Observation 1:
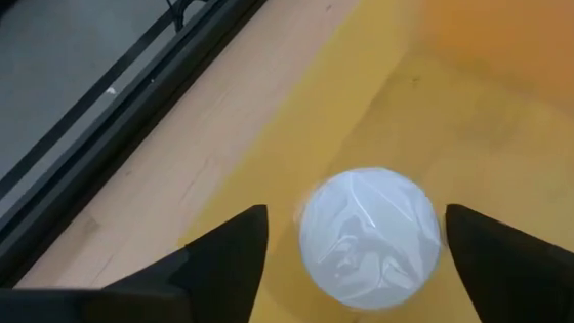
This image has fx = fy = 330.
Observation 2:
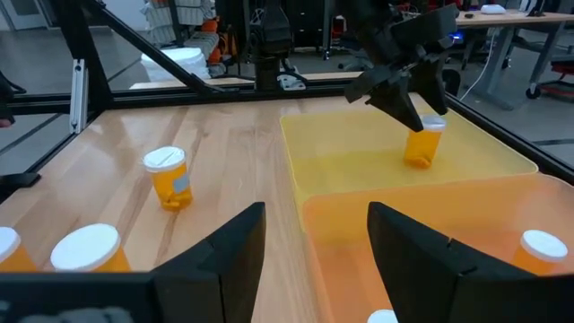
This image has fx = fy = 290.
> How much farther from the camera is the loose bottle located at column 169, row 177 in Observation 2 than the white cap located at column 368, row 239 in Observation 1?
22.1 cm
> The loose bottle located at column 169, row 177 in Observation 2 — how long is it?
7.6 cm
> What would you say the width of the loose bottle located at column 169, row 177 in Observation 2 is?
4.0 cm
